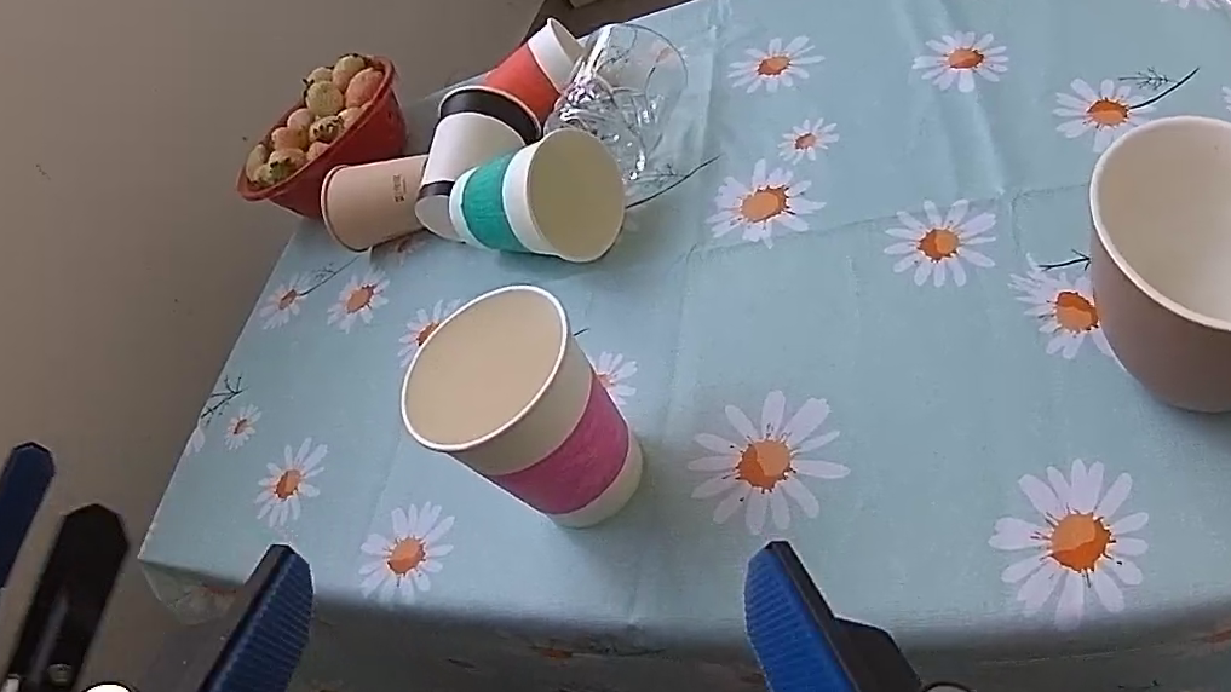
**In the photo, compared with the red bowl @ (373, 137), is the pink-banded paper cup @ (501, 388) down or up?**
Down.

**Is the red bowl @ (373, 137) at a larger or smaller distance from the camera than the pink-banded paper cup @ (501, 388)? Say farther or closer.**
Farther.

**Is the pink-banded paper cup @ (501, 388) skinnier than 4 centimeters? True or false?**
False.

